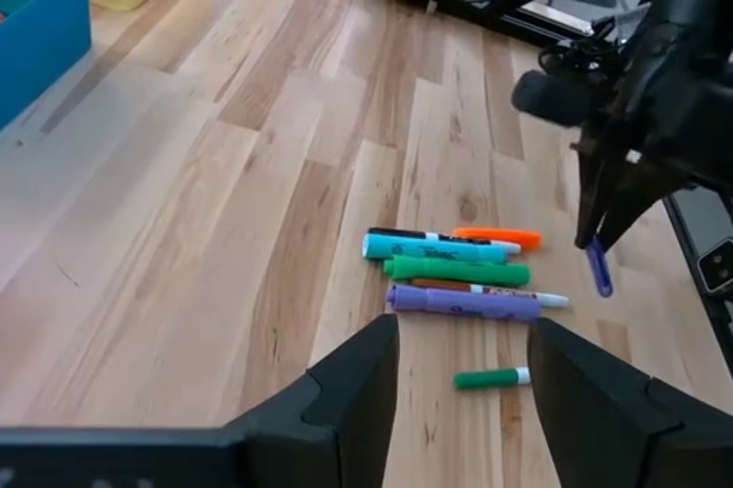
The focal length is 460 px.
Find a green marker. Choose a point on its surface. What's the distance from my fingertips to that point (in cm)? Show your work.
Where the fingertips would meet: pixel (472, 341), depth ≈ 11.0 cm
Green marker: pixel (406, 268), depth ≈ 35.0 cm
Ahead = object depth − fingertip depth = 35.0 − 11.0 = 24.0 cm
Right of the fingertips ≈ -2.8 cm
Down from the fingertips ≈ -1.3 cm
Distance = √(ahead² + right² + down²) = √(24.0² + (-2.8)² + (-1.3)²) = 24.2 cm
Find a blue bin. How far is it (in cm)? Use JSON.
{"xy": [30, 49], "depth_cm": 33.2}
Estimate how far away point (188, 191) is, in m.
0.347
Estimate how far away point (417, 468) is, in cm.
27.6
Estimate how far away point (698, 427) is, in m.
0.060
